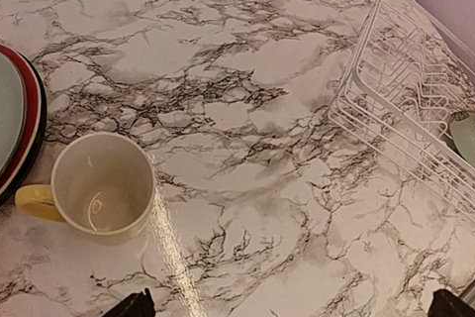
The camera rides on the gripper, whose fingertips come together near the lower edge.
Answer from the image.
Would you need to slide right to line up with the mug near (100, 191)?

no

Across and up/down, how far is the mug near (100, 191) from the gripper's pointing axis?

18.7 centimeters to the left / 8.2 centimeters down

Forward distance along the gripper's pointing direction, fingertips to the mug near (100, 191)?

~18.5 centimeters

